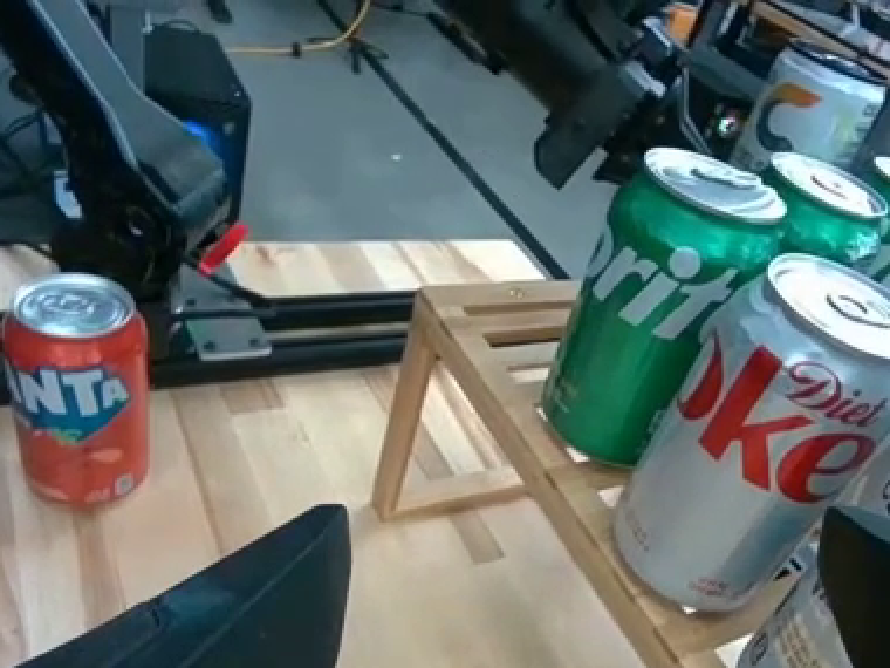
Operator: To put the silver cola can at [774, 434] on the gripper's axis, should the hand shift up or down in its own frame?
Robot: down
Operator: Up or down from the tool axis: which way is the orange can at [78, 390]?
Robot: down
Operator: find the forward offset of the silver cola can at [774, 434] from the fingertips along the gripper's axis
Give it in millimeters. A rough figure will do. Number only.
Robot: 113
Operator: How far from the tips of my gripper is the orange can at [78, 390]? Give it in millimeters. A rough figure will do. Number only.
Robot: 356
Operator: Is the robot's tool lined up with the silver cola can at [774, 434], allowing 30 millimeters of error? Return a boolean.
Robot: False
